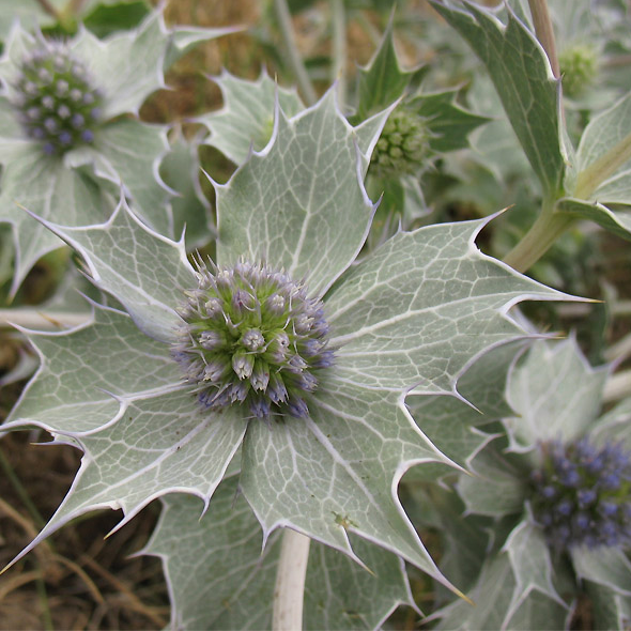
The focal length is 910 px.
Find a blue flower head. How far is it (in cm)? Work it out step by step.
Position in the image: (251, 340)
Edge pixels: (194, 289), (311, 391)
Apparent size = √((311 − 194)² + (391 − 289)²) = 155 px
Real size ≈ 2.5 cm
Depth = focal length × real size / apparent size = 910 × 2.5 / 155 = 14.7 cm
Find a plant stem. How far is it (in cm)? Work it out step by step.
Position in the image: (538, 240)
Edge pixels: (511, 266), (563, 213)
Apparent size = √((563 − 511)² + (266 − 213)²) = 74 px
Real size ≈ 1.4 cm
Depth = focal length × real size / apparent size = 910 × 1.4 / 74 = 17.2 cm
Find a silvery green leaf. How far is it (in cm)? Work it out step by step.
Position in the image: (426, 309)
Edge pixels: (332, 343), (516, 273)
Apparent size = √((516 − 332)² + (343 − 273)²) = 197 px
Real size ≈ 3.2 cm
Depth = focal length × real size / apparent size = 910 × 3.2 / 197 = 14.8 cm
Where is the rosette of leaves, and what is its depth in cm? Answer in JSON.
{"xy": [70, 129], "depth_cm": 19.7}
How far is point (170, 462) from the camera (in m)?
0.145
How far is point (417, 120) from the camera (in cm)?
18.6
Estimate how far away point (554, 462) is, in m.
0.191
